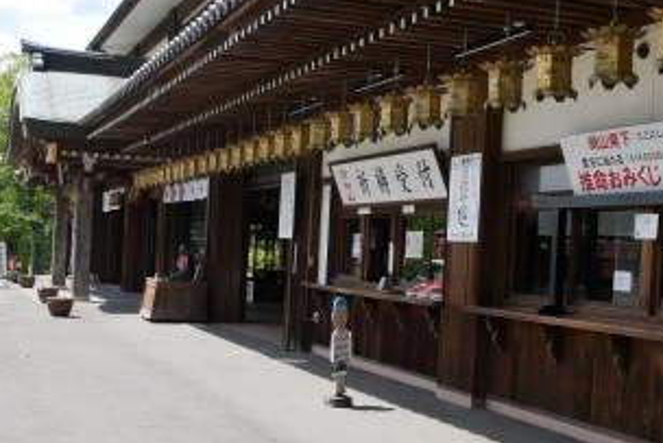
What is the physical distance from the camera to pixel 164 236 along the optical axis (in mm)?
23045

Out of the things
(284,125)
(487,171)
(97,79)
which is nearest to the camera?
(487,171)

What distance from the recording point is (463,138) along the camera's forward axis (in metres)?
10.3

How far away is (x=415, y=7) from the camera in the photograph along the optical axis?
8099mm

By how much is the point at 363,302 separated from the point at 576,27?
562cm

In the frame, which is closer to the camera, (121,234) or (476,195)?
(476,195)

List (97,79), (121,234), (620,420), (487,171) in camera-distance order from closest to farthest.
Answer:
1. (620,420)
2. (487,171)
3. (97,79)
4. (121,234)

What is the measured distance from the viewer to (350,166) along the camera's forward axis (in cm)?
1307

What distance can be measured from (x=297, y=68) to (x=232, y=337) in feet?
22.2

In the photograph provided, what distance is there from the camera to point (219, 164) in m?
16.4

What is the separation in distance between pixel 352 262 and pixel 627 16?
661cm

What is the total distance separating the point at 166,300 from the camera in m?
18.7

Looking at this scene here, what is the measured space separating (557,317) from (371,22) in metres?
3.14

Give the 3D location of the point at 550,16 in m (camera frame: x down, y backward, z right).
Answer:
(-1.67, -7.95, 1.79)

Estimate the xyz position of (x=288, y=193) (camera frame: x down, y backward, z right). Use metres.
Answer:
(-0.46, -15.99, -0.71)

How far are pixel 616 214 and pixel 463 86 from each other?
5.83 feet

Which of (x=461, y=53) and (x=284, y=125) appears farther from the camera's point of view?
(x=284, y=125)

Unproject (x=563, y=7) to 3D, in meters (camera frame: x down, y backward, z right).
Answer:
(-1.69, -7.71, 1.84)

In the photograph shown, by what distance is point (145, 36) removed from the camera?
86.6 feet

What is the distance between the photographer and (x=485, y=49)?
28.5 feet

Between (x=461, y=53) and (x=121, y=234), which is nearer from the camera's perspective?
(x=461, y=53)

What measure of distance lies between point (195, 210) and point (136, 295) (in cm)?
387

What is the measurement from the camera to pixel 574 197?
28.2 feet
